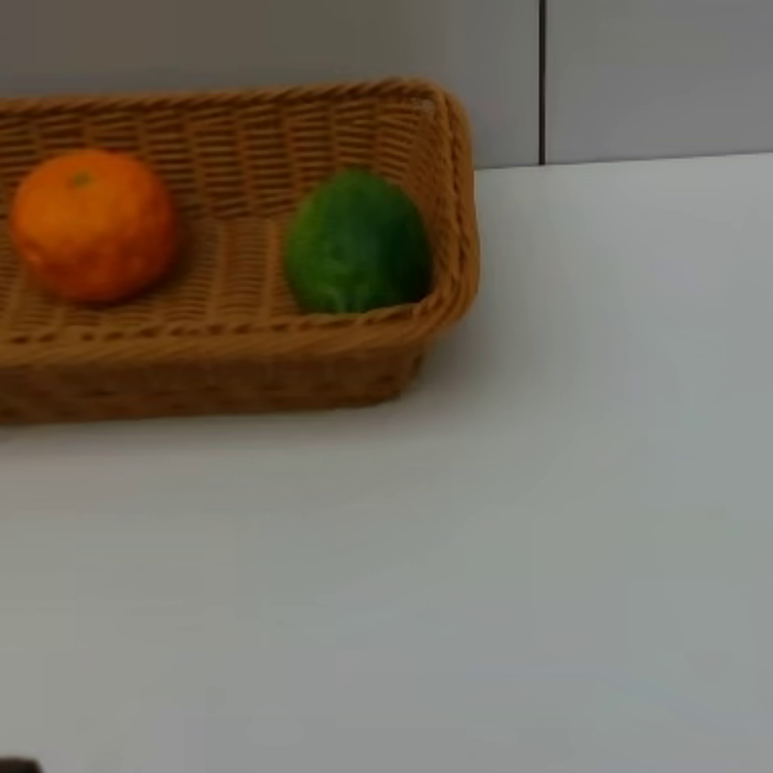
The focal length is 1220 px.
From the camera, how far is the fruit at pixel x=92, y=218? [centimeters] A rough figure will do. 55 centimeters
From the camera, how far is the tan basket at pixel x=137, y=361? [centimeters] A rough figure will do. 48 centimeters
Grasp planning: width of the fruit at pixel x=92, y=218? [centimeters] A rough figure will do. 7 centimeters
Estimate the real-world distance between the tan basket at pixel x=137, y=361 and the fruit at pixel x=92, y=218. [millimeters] 107 millimeters
